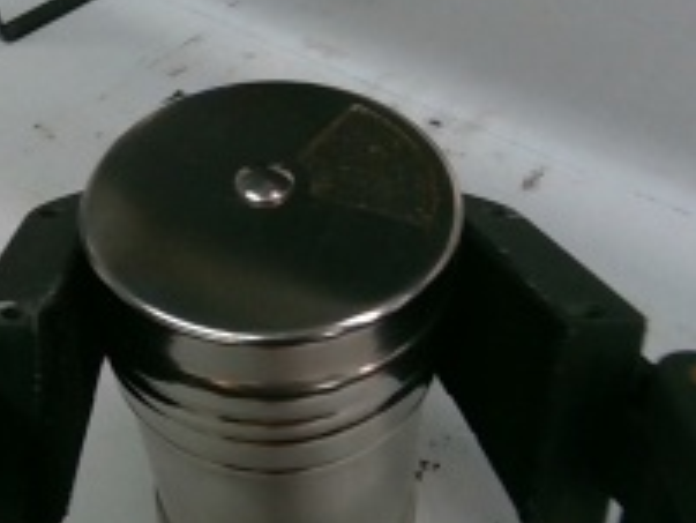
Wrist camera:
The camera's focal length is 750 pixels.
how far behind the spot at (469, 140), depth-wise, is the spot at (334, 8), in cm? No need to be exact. 5 centimeters
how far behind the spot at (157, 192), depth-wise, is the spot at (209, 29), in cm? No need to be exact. 16 centimeters
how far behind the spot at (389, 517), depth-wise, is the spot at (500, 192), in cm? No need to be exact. 9 centimeters
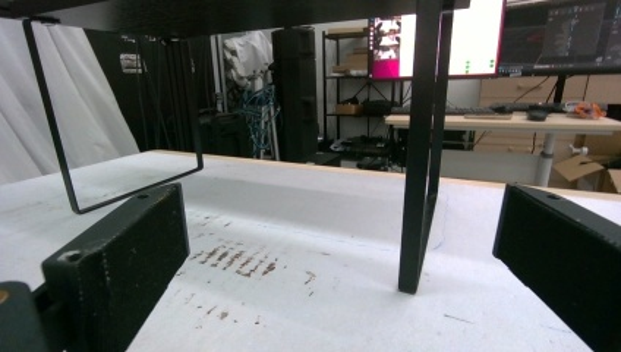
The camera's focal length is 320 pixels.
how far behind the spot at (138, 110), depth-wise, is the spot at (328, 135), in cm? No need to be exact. 160 centimeters
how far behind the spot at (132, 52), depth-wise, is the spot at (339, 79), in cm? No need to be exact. 148 centimeters
